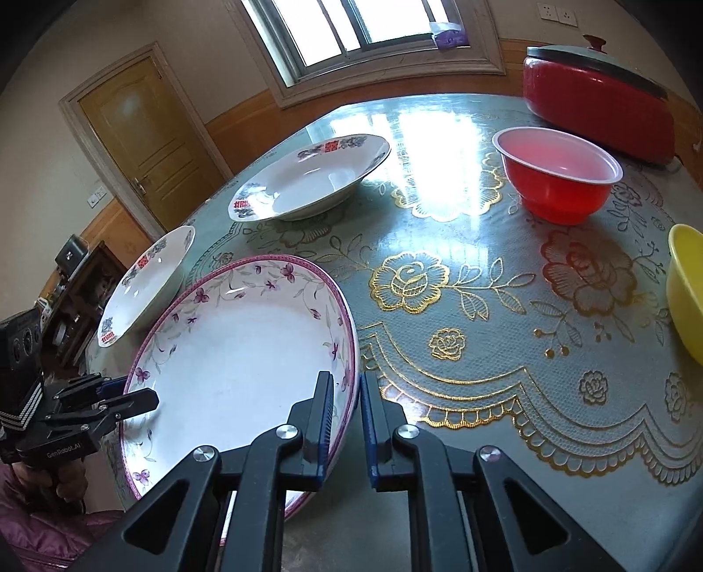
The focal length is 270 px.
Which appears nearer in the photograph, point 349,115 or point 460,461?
point 460,461

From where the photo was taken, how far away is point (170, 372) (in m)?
0.192

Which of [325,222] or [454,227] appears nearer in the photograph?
[454,227]

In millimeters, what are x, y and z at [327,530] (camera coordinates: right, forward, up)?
(-9, 101, -112)

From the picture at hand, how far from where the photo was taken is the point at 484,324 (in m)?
0.143

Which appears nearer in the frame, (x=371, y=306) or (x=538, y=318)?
(x=538, y=318)

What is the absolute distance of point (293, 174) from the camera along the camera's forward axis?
33.5cm

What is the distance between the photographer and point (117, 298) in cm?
30.3

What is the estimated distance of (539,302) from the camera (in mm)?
136

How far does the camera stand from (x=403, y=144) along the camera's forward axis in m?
0.339

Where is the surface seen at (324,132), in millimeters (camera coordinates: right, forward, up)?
(-48, 515, 392)

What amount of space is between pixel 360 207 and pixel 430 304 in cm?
14.0

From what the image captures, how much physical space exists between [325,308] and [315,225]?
0.420 ft

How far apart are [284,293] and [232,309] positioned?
54mm

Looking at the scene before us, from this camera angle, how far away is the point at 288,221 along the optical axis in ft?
0.949

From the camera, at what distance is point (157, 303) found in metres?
0.238

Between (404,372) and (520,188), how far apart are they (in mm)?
166

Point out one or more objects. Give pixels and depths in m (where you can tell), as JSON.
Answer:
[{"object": "table", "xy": [483, 308], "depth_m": 0.149}, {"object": "wooden door", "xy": [145, 145], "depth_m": 1.623}, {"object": "red lidded pot", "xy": [602, 101]}, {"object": "red bowl", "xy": [558, 176], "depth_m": 0.118}, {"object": "yellow bowl", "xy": [686, 286]}]
